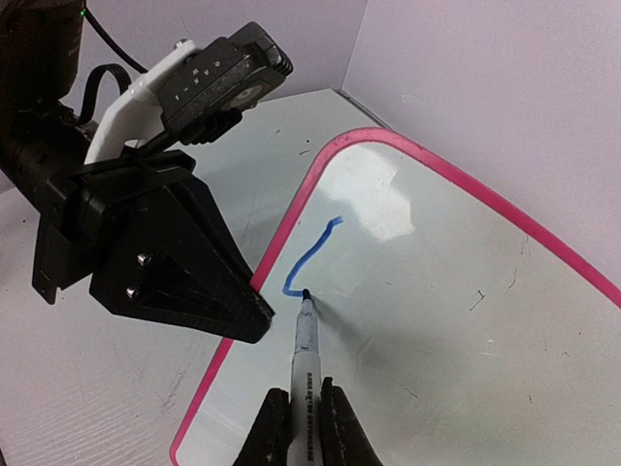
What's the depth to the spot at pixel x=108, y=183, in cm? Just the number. 11.5
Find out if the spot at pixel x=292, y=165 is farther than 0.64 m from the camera No.
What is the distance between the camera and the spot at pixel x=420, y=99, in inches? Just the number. 21.9
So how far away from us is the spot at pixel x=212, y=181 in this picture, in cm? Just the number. 43.0
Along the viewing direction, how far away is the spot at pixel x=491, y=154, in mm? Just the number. 486
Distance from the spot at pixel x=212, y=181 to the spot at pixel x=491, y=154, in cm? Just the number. 44.1
